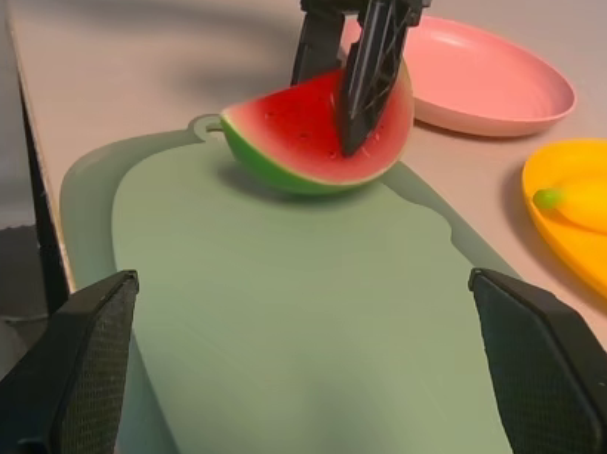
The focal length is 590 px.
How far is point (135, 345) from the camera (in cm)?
24.6
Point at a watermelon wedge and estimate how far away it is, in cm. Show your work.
Position in the image: (280, 133)
Edge pixels: (309, 82), (344, 189)
Apparent span = sqrt((344 - 309)^2 + (189 - 82)^2) = 113 px
Actual span: about 6.1 cm
Depth = focal length * actual span / apparent span = 590 * 6.1 / 113 = 31.8 cm
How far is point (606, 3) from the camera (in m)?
0.73
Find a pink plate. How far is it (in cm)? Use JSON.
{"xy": [483, 86], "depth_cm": 47.0}
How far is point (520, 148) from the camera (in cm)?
40.9
